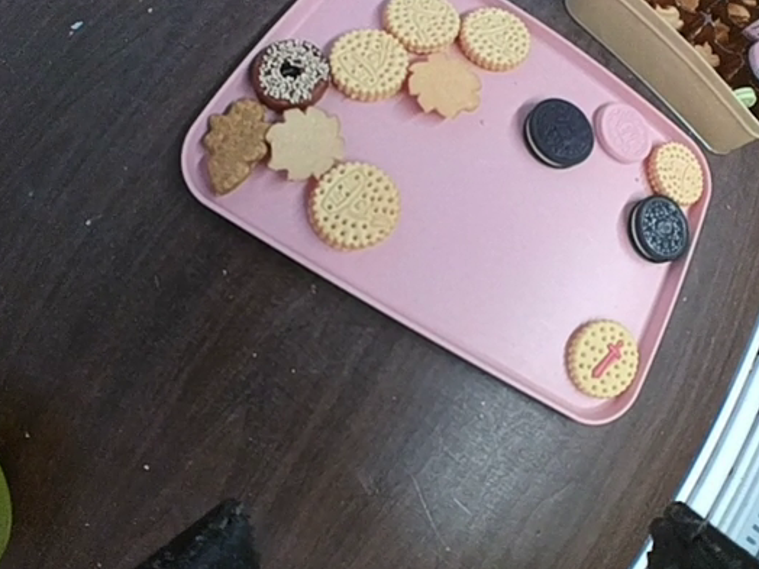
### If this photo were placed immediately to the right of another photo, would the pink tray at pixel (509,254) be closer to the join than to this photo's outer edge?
No.

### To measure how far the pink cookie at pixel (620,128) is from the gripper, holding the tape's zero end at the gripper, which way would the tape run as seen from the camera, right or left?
Right.

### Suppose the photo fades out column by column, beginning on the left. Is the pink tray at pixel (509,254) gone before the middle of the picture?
No.

